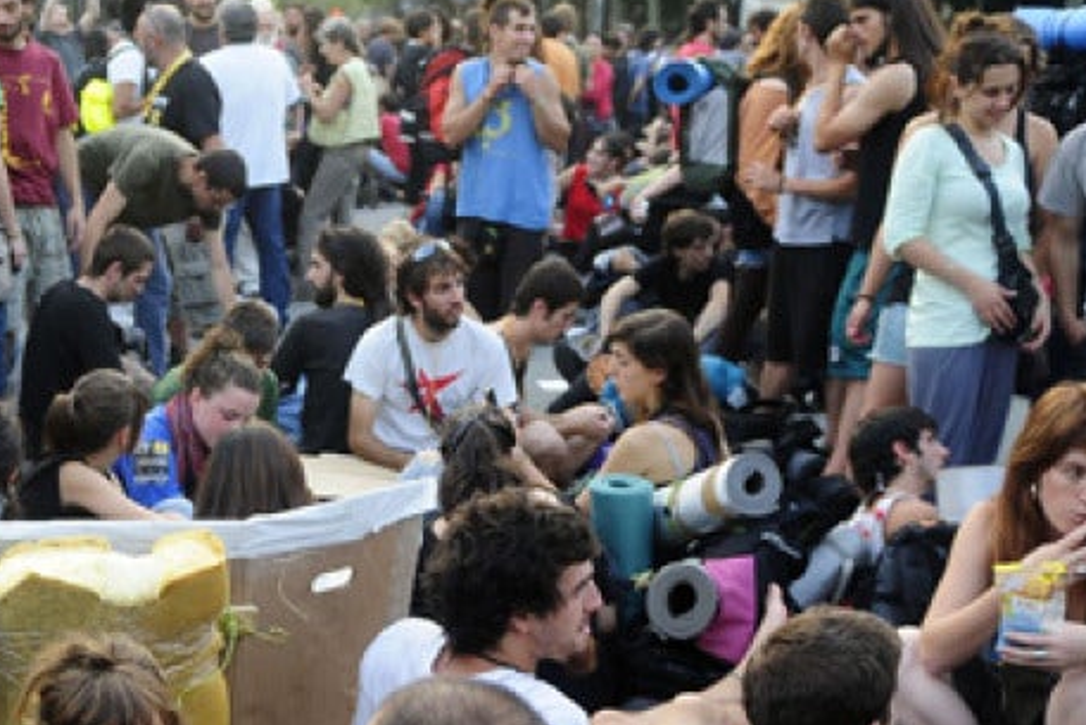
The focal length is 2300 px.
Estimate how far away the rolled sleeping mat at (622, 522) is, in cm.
587.5
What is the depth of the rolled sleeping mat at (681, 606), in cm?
539.8
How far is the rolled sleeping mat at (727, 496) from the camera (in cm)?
562.1
